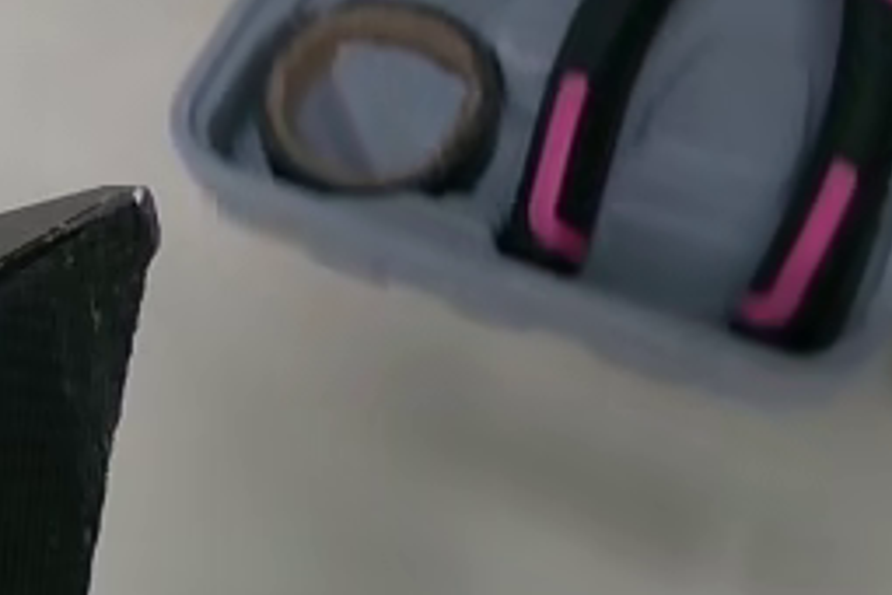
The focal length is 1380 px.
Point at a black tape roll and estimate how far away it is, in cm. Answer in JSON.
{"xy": [407, 26], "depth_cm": 24.4}
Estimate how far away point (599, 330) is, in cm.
21.0
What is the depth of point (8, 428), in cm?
7.4
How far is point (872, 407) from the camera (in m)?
0.213
